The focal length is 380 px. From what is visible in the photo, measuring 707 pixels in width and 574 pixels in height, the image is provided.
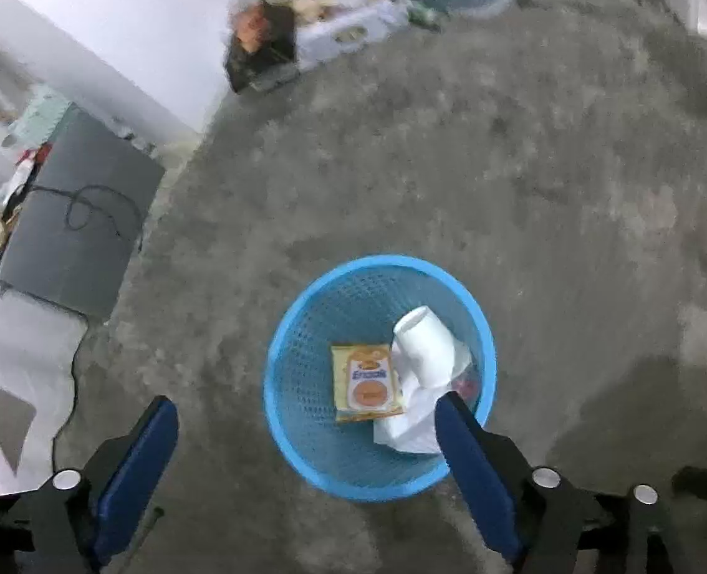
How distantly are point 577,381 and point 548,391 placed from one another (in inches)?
1.68

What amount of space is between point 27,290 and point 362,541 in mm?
993

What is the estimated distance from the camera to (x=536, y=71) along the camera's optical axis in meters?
0.600

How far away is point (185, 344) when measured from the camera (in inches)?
32.01

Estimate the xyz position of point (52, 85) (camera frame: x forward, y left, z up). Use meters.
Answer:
(0.774, 0.883, 0.635)

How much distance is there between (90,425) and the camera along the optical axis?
0.901 meters

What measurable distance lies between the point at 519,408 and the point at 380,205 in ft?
1.347

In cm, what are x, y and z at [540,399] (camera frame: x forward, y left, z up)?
(44.3, -24.8, -14.1)

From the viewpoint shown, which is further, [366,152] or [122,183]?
[122,183]

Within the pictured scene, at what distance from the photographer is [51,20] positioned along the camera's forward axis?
0.582m

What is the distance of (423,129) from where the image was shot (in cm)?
68.4

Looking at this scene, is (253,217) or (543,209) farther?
(253,217)

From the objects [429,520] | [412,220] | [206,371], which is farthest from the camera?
[206,371]

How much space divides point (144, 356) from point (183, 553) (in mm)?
513

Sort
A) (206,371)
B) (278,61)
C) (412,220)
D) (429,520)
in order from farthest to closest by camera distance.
(278,61) > (206,371) > (412,220) > (429,520)

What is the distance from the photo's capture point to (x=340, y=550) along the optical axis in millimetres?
490

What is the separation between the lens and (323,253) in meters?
0.701

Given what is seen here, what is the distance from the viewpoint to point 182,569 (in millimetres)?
596

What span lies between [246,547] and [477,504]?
67.1cm

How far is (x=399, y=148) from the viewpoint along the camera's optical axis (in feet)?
2.290

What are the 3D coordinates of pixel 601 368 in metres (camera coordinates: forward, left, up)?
(0.416, -0.326, -0.100)

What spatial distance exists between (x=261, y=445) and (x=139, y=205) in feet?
2.696
